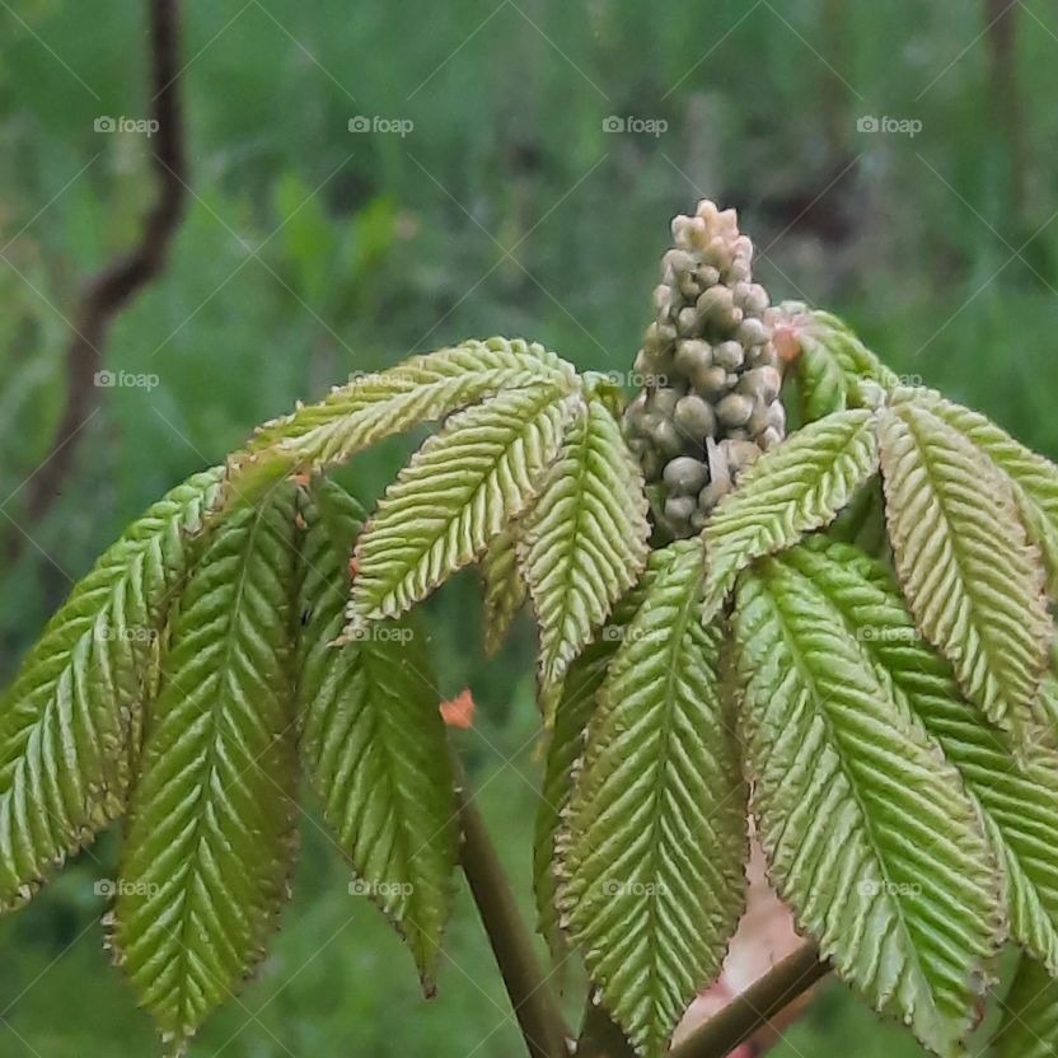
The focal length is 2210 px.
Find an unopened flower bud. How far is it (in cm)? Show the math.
Location: (703, 368)
Endpoints: (687, 534), (720, 212)
Apparent size = √((720 − 687)² + (534 − 212)²) = 324 px
Physical size ≈ 2.1 cm
Depth = focal length × physical size ÷ apparent size = 2210 × 2.1 ÷ 324 = 14.3 cm
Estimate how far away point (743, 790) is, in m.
0.134
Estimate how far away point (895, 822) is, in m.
0.130
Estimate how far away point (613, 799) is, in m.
0.132
